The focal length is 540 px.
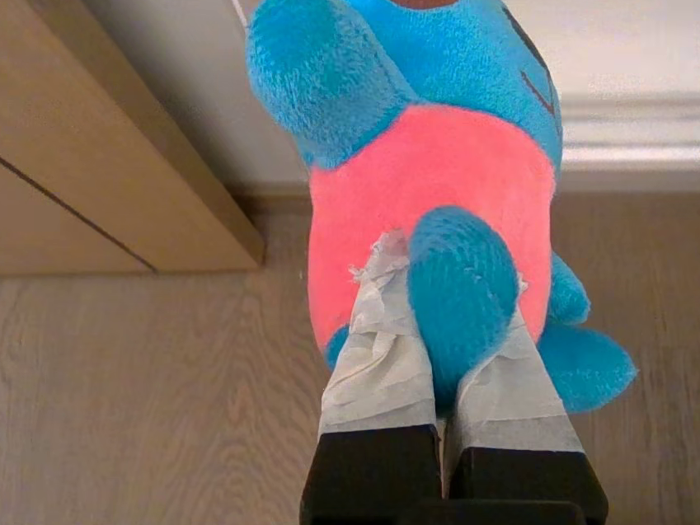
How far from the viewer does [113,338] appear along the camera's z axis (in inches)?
29.60

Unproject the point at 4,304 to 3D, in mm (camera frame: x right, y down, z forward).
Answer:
(-503, 62, 802)

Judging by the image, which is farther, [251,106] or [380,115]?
[251,106]

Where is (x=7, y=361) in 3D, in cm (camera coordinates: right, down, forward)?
(-47.8, 13.9, 76.9)

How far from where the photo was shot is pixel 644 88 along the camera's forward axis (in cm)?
68.3

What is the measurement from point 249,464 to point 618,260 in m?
0.538

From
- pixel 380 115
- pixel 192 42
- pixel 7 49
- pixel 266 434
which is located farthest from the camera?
pixel 266 434

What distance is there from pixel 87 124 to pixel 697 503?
2.369 feet

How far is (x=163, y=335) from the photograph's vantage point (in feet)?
2.431

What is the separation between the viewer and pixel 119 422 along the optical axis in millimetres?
708

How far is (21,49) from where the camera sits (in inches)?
14.36

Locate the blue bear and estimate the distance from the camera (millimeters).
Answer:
(426, 133), 128 millimeters

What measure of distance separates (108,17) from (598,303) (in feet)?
2.021

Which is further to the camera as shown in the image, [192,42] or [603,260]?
[603,260]

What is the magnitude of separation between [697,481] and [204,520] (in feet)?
1.892

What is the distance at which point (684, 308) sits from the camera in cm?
65.0

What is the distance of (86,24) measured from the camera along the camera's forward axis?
381 mm

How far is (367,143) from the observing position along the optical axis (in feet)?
0.429
